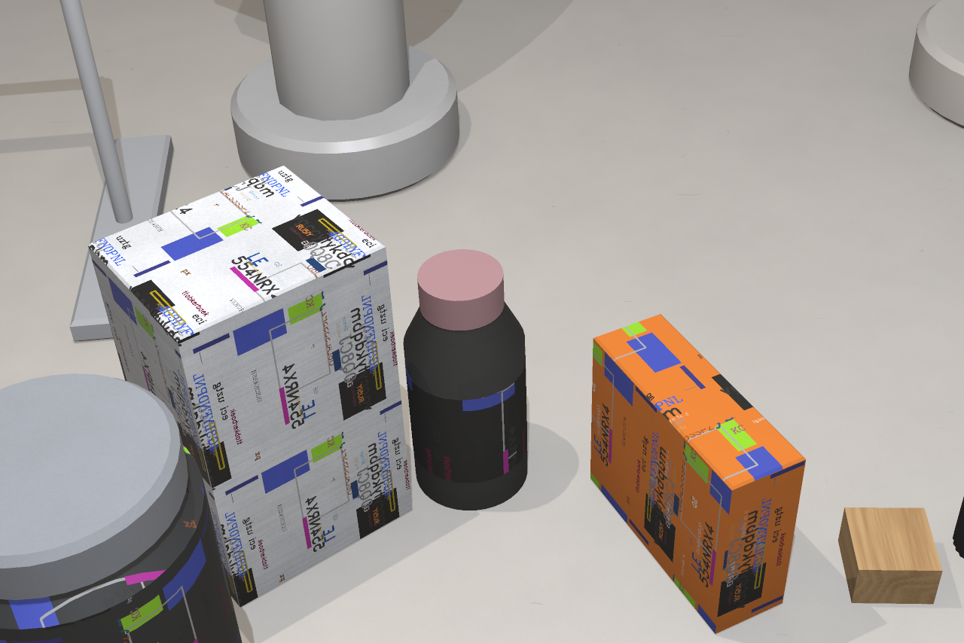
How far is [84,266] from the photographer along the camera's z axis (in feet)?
2.023

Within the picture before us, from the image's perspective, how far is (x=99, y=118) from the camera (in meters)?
0.605

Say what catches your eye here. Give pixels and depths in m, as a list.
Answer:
- bottle (466,383): 0.461 m

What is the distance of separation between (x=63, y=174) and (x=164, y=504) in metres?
0.429

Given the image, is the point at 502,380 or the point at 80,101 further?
the point at 80,101

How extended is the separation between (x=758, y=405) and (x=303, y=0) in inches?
11.19

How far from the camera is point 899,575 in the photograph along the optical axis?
1.479ft

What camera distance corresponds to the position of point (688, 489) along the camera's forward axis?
1.428 ft

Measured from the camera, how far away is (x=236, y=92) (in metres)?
0.694

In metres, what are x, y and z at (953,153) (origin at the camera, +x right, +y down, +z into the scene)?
(0.244, -0.087, 0.684)

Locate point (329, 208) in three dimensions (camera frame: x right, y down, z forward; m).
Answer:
(-0.051, -0.038, 0.442)

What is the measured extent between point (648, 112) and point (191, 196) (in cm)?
25.1

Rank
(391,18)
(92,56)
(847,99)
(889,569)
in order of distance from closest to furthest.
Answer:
(889,569) → (92,56) → (391,18) → (847,99)

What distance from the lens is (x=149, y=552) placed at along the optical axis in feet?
1.043

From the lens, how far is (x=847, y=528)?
46.7 cm

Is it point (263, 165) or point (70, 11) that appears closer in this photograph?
point (70, 11)

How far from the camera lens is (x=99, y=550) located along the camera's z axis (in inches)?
11.93

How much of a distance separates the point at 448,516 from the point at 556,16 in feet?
1.388
